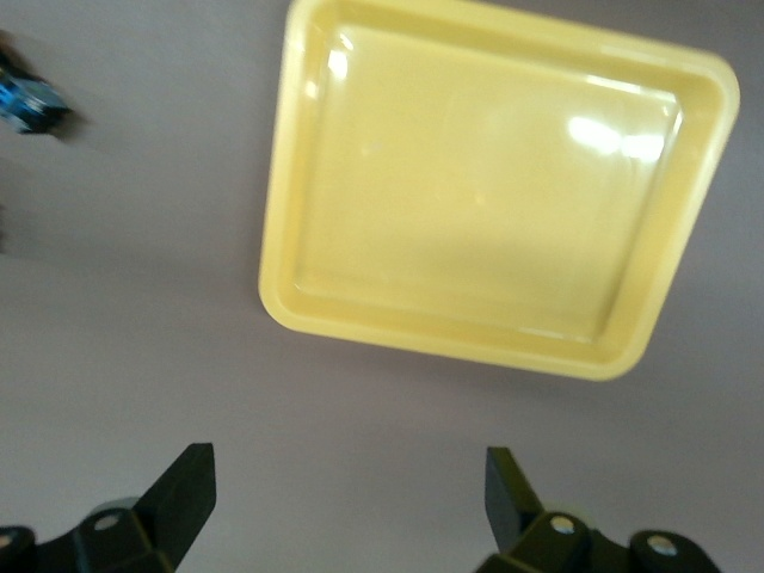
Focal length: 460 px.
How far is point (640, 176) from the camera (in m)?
0.380
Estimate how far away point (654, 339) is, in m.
0.425
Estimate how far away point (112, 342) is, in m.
0.423
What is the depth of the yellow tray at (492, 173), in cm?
36.0
